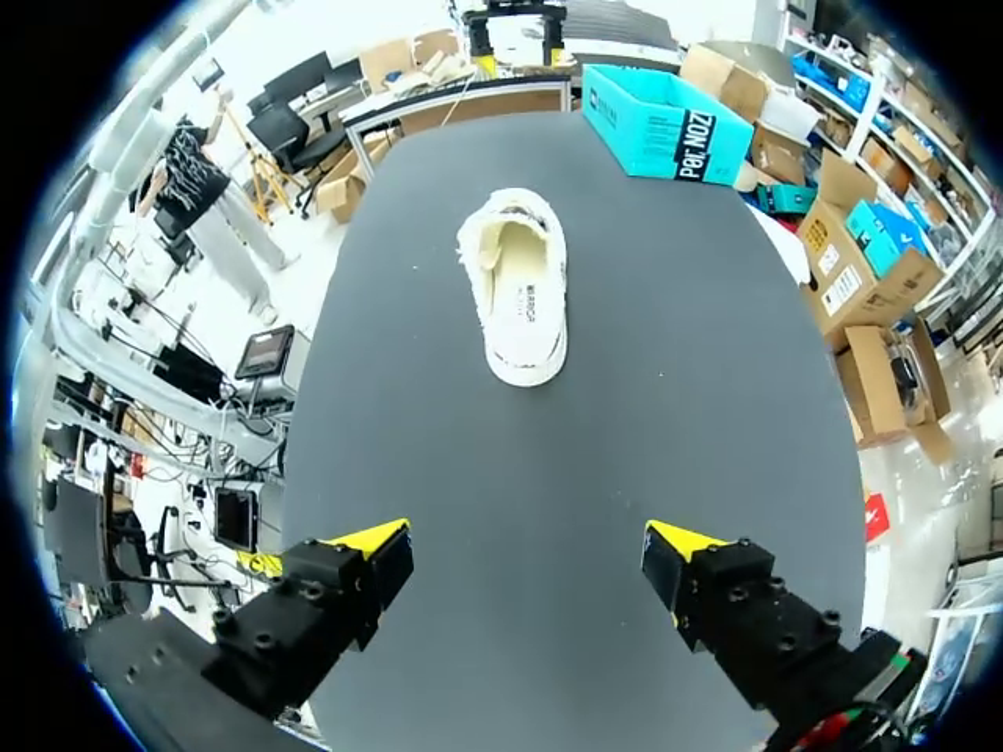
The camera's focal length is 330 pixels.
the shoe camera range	0.336 m
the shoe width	0.085 m
